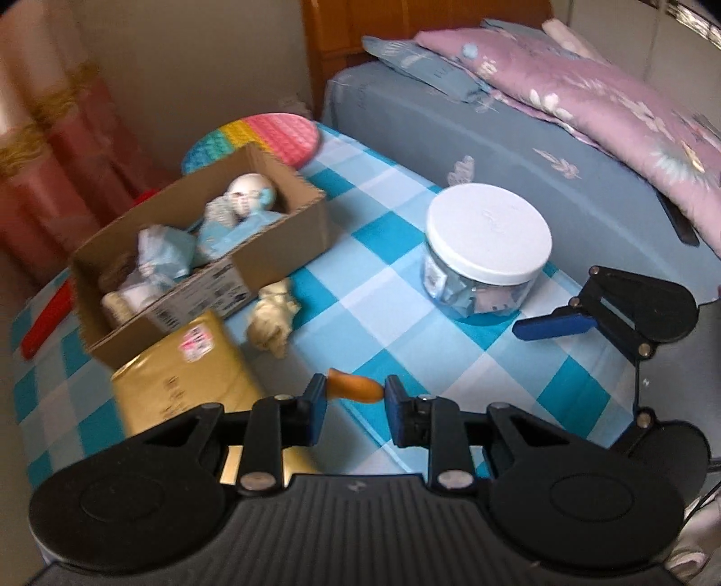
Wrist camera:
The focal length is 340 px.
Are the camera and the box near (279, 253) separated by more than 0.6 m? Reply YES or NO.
NO.
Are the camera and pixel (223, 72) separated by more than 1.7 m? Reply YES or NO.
NO.
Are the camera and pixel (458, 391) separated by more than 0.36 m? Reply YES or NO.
NO.
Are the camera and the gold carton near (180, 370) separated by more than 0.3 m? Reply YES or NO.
NO.
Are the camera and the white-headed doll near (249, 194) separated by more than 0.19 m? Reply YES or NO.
YES.
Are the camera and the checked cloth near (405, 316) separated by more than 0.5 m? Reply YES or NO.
NO.
